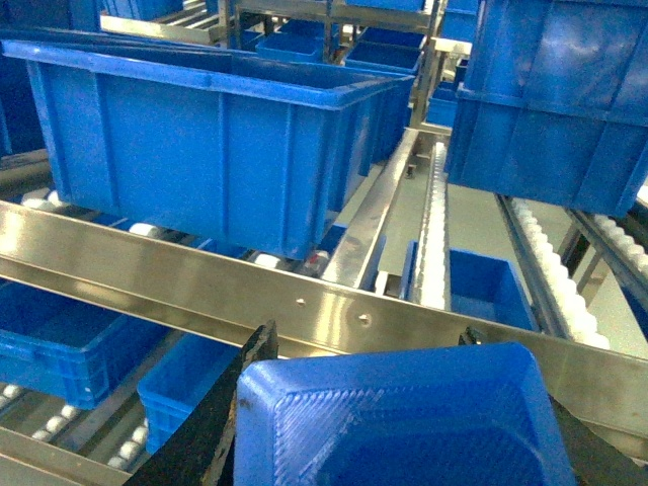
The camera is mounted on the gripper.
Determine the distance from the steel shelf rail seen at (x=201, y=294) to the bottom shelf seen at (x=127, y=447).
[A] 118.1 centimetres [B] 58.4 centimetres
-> B
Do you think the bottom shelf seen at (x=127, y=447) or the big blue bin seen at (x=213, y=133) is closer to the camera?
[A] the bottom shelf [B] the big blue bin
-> B
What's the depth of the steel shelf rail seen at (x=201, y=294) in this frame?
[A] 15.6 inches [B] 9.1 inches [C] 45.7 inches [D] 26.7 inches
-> A
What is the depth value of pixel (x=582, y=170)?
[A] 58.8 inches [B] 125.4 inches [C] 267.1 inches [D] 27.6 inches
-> D
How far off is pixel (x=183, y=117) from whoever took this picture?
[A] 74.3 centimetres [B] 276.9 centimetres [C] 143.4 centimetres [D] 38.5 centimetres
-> D
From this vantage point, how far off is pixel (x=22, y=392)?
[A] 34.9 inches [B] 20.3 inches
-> A
